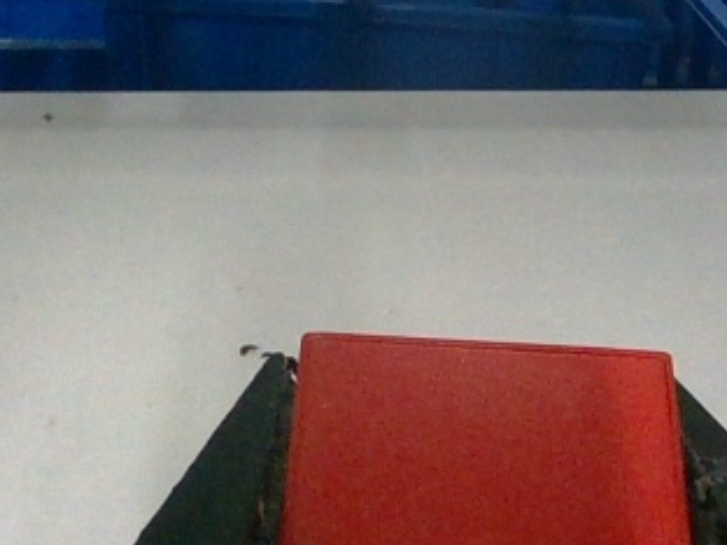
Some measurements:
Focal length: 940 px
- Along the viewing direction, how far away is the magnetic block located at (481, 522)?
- 77 mm.
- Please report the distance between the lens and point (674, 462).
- It's 79 mm away.
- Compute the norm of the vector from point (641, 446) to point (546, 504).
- Somewhere around 10 mm.
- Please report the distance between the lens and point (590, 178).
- That's 441 mm.
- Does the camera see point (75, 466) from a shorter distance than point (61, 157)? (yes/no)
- yes
